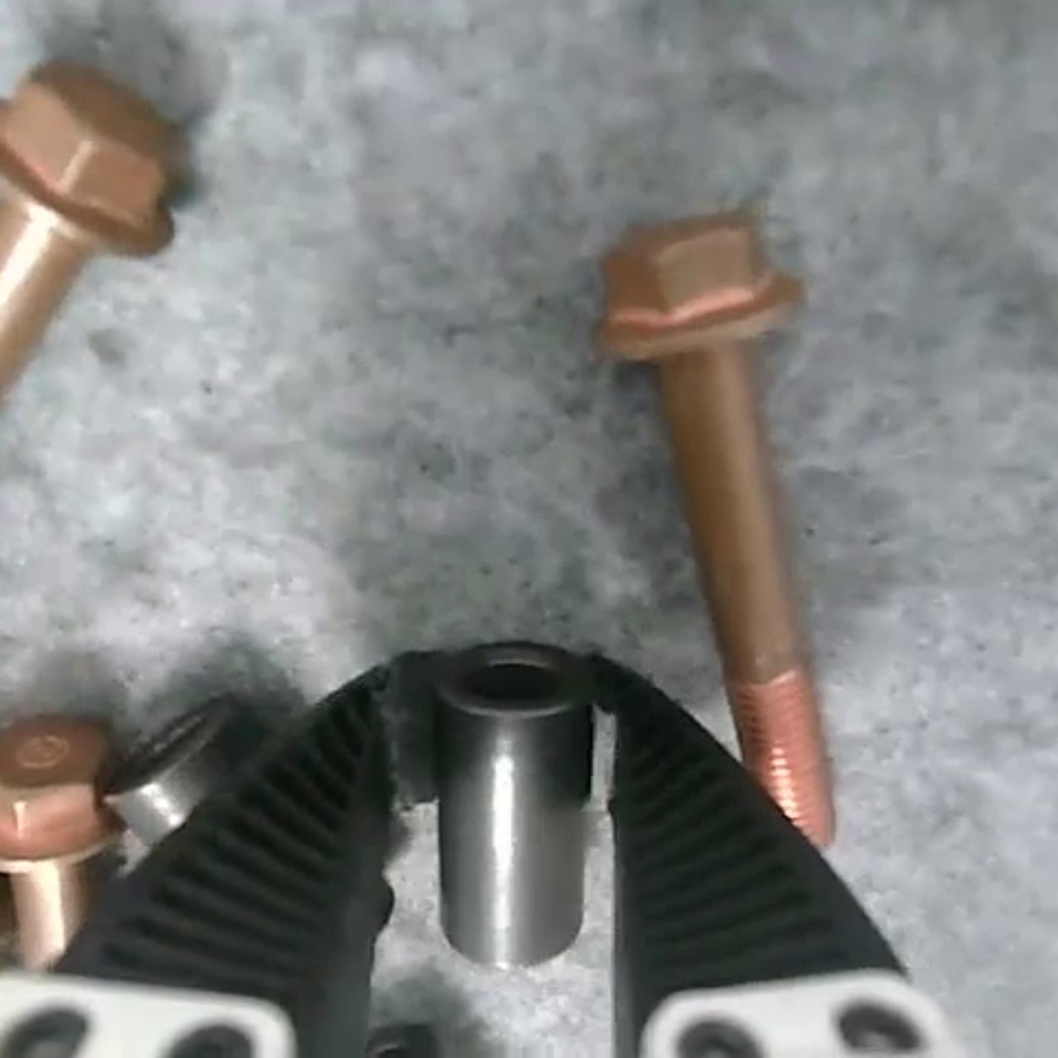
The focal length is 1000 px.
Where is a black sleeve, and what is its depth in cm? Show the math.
Position in the image: (512, 847)
Edge pixels: (514, 642), (514, 968)
Size in the image = 968 - 642 = 326 px
Physical size ≈ 3.5 cm
Distance from the camera = focal length · physical size / size in the image = 1000 · 3.5 / 326 = 10.7 cm
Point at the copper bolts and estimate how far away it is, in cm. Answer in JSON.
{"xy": [721, 508], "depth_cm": 9.8}
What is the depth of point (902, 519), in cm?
10.6
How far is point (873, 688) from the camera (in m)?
0.11
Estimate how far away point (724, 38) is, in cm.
9.1
